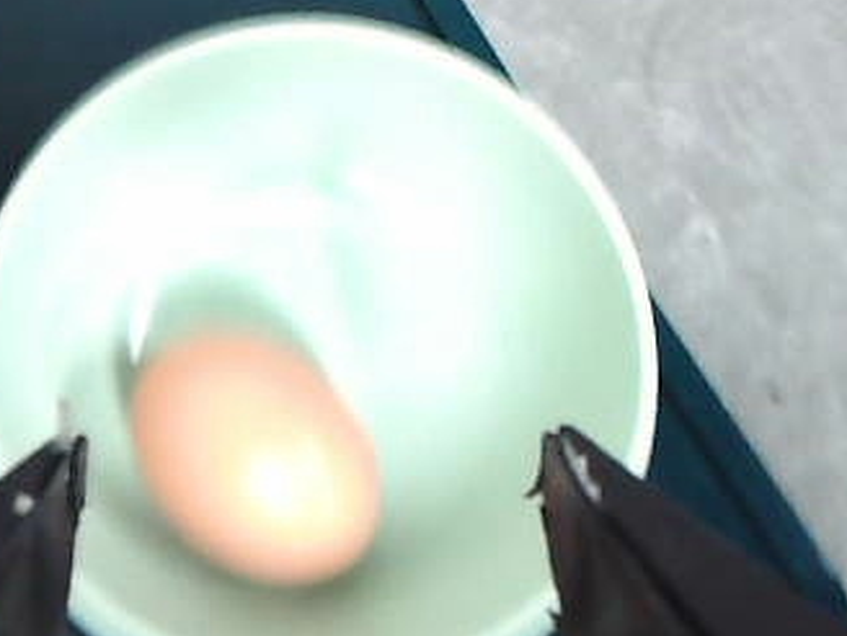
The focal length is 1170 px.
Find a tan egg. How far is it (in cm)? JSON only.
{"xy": [254, 458], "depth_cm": 25.4}
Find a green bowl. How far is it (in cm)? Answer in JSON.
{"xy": [448, 267], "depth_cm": 28.9}
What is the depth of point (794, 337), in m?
0.316
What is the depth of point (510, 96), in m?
0.260
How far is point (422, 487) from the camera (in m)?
0.270
